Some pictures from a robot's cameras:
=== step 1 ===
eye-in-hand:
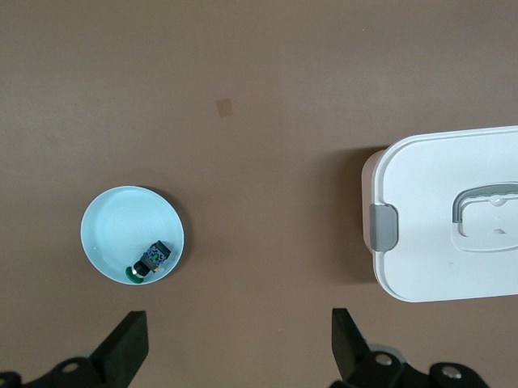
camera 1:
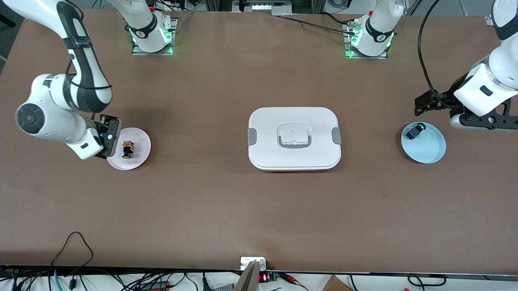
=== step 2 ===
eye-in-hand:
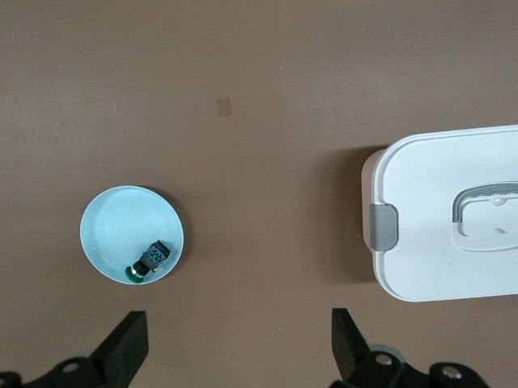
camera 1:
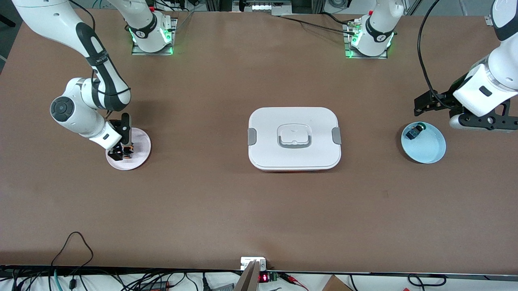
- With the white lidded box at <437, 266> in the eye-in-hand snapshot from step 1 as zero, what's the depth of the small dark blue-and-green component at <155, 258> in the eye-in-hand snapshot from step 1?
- 11.9 centimeters
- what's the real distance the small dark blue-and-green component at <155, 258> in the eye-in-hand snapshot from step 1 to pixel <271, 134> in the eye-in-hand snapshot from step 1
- 30.2 centimeters
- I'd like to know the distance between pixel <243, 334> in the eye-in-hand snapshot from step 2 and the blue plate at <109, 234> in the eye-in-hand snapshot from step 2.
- 32.1 centimeters
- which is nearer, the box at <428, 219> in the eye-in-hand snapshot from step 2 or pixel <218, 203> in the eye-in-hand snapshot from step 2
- The box at <428, 219> in the eye-in-hand snapshot from step 2
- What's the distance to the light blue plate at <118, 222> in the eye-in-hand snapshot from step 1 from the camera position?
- 57.5 centimeters
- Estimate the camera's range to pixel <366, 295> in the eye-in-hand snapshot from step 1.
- 60.6 centimeters
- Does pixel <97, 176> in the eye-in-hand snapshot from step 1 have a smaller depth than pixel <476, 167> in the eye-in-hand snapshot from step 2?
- No
